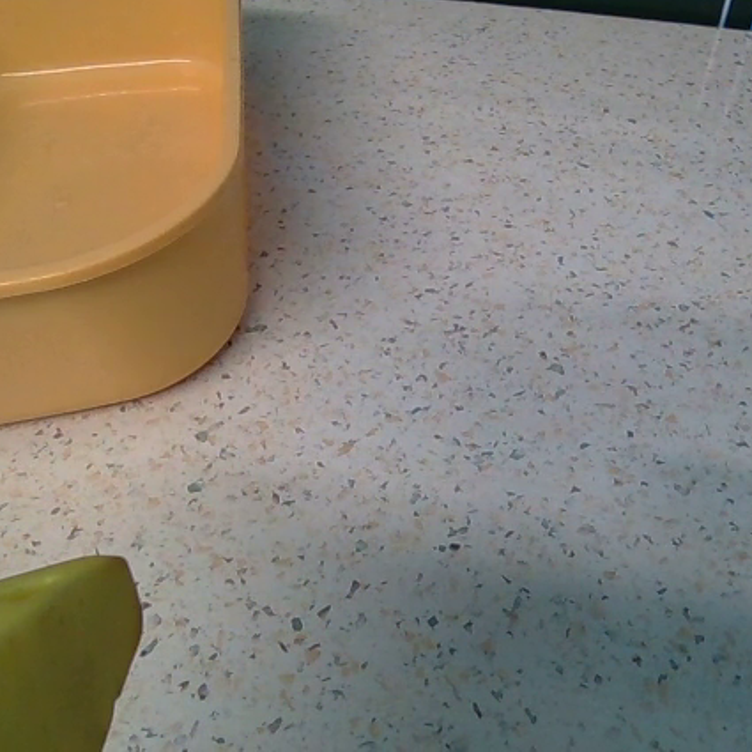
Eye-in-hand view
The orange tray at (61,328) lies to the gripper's left.
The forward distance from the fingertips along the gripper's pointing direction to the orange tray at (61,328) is 80mm.
